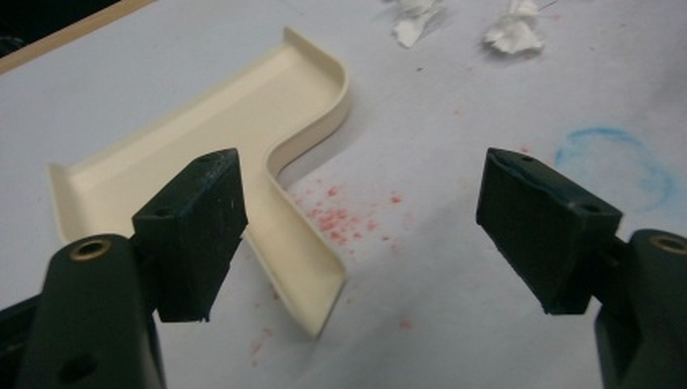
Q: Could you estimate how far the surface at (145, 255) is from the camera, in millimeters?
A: Roughly 75 millimeters.
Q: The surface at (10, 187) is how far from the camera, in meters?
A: Roughly 0.229 meters.
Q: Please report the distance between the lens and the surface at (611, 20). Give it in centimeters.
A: Roughly 21.3 centimeters.
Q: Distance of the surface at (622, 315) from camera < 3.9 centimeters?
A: No.
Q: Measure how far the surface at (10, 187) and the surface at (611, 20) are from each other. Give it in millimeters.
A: Roughly 395 millimeters.
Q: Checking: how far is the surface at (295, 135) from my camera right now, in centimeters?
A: Roughly 18.7 centimeters.
